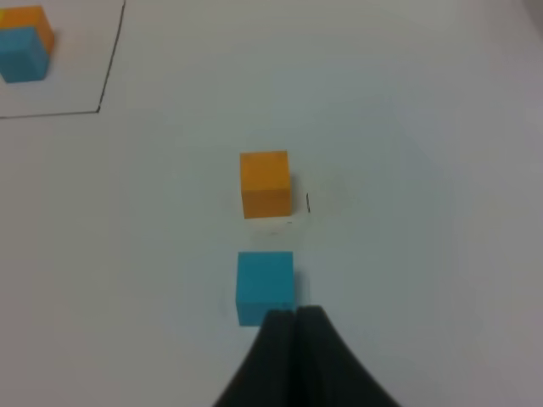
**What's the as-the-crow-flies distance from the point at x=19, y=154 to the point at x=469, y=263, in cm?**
40.8 centimetres.

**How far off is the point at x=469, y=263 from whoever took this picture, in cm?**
39.6 centimetres.

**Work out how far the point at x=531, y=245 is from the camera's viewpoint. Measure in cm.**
40.2 centimetres.

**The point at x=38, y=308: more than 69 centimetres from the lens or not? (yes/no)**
No.

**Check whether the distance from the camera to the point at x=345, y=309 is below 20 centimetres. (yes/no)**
No.

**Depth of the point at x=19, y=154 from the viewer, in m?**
0.482 metres.

